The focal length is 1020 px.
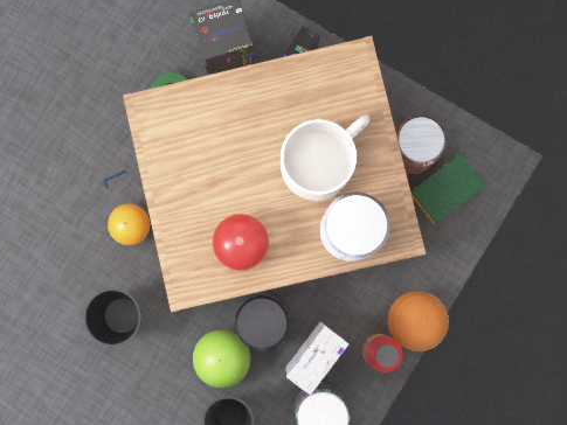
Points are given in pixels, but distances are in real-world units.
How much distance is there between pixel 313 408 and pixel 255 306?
0.154 metres

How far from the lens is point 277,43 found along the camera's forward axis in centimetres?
150.7

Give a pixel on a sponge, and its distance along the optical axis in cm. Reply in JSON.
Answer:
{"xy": [447, 188], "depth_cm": 146.4}

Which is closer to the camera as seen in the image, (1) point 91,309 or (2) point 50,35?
(1) point 91,309

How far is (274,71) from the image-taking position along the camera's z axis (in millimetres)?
1260

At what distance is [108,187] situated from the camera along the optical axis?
1.488m

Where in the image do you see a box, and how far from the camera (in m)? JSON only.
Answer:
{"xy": [316, 357], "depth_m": 1.298}

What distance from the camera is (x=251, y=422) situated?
136.5 cm

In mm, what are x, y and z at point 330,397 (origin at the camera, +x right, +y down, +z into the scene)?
(61, 242, 1337)

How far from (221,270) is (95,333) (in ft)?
0.867

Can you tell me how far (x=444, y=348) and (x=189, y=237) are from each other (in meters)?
1.203

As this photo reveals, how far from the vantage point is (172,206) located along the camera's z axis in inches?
49.10

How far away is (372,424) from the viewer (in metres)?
1.465

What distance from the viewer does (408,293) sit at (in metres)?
1.431

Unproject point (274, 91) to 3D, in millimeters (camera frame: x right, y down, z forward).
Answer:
(-12, -150, 1258)

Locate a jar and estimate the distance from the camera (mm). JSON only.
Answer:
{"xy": [420, 143], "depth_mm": 1382}

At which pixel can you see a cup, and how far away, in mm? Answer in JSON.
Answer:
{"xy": [112, 316], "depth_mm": 1472}

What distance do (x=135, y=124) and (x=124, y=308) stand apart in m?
0.336

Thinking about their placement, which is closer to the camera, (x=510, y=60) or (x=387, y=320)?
(x=387, y=320)

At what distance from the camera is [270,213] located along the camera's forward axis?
1.246 m

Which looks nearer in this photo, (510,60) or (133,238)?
(133,238)
